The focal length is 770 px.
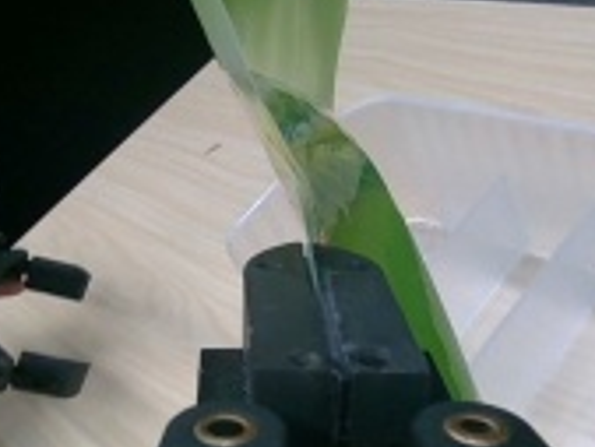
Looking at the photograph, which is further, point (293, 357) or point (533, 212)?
point (533, 212)

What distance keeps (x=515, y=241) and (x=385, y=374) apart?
1.173ft

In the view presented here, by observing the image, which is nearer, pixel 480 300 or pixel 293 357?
pixel 293 357

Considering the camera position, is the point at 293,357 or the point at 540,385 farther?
the point at 540,385

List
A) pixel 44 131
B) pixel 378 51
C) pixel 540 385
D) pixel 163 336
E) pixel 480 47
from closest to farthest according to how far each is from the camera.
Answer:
1. pixel 540 385
2. pixel 163 336
3. pixel 480 47
4. pixel 378 51
5. pixel 44 131

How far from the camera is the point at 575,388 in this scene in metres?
0.367

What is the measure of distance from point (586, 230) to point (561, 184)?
0.116 feet

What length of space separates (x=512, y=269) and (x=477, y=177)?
0.053 metres

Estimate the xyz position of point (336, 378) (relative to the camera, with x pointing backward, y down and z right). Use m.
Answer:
(-0.080, 0.016, 0.004)

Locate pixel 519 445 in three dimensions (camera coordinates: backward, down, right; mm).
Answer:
(-70, 20, 20)

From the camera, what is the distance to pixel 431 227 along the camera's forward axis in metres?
0.470

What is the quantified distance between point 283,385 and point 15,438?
1.511 feet

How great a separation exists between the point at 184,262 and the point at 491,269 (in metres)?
0.227

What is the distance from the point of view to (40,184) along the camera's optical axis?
3.879 ft

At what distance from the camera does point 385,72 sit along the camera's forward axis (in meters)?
0.616

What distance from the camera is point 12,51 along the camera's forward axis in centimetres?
109.1

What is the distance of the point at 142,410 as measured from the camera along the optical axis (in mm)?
459

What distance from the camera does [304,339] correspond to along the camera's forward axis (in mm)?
87

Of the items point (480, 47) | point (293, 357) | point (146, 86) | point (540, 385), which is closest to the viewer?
point (293, 357)

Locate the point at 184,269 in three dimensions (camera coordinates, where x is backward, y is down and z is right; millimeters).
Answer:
(-538, 33, -81)

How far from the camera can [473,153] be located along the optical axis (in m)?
0.412

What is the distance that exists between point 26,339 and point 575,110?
411 mm

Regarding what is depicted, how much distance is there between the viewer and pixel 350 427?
7.8cm
